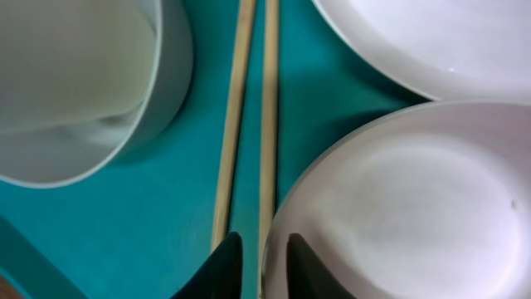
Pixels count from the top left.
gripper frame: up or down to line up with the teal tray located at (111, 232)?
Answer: In the tool frame, pointing straight at the teal tray located at (111, 232) requires the gripper to move down.
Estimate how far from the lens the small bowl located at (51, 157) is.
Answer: The camera is 120 mm from the small bowl located at (51, 157).
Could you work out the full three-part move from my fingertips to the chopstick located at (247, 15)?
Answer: Go 7 mm to the left, 76 mm up and 66 mm forward.
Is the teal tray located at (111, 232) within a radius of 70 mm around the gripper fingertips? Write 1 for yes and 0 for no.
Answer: 0
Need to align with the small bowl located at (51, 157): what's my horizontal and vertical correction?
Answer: 96 mm to the left and 17 mm up, roughly.
